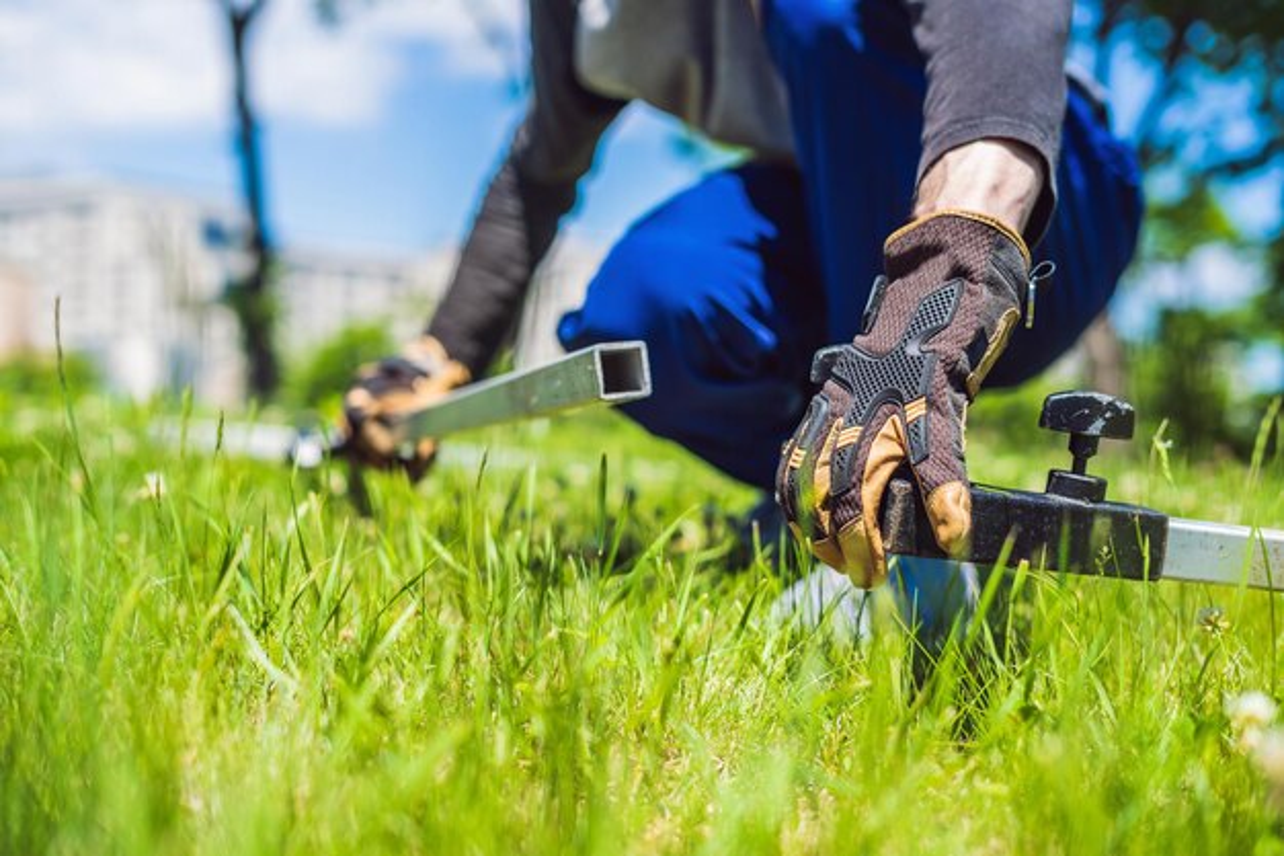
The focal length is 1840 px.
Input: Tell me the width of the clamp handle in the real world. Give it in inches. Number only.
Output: 2.1
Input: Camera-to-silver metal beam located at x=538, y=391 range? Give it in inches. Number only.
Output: 48.1
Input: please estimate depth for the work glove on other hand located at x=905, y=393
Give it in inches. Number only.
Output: 38.7
